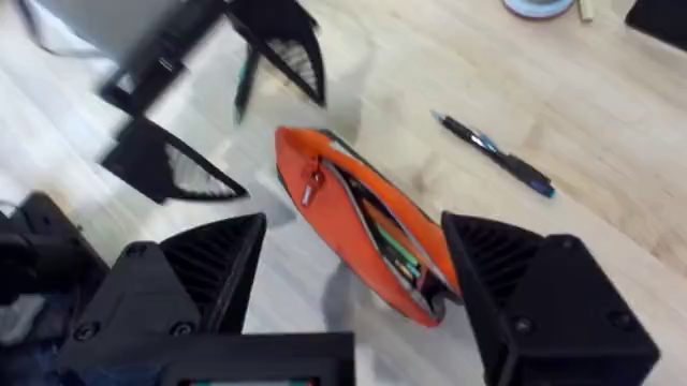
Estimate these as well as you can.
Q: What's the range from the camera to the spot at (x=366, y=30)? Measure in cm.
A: 45.5 centimeters.
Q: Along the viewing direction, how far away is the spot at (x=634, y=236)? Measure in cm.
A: 36.1 centimeters.
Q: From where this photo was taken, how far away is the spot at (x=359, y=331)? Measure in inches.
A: 15.0 inches.
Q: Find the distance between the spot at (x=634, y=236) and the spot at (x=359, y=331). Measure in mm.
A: 271 millimeters.
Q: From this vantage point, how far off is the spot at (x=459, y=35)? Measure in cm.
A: 43.4 centimeters.
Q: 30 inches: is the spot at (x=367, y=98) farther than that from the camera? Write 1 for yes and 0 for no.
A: 0
